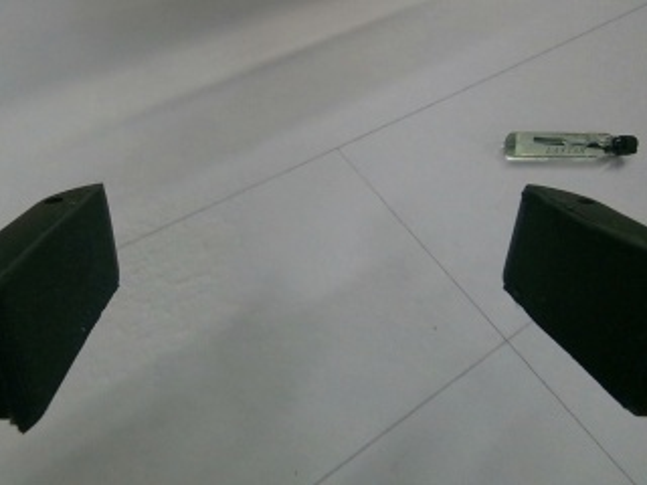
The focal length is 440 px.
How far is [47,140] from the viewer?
0.16 meters

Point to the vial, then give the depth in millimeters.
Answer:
(569, 146), 185 millimeters

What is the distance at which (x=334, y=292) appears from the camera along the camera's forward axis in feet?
0.48

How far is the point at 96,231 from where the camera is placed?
0.266ft

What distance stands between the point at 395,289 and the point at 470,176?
61 mm

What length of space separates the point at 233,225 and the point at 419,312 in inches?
2.75

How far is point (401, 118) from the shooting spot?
191 millimetres

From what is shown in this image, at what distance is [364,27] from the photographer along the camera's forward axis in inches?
8.75

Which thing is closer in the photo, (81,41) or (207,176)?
(207,176)

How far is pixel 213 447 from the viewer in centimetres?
11.8

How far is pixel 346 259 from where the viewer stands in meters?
0.15

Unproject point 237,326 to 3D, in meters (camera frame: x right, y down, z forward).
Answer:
(-0.027, 0.026, 0.136)

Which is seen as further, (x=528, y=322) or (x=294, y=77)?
(x=294, y=77)

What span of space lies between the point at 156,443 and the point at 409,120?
15.4cm

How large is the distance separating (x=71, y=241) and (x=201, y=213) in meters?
0.08

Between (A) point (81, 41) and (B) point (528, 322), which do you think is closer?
(B) point (528, 322)

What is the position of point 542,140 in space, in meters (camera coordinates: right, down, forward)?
(0.087, -0.041, 0.183)

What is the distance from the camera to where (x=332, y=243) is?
155 millimetres
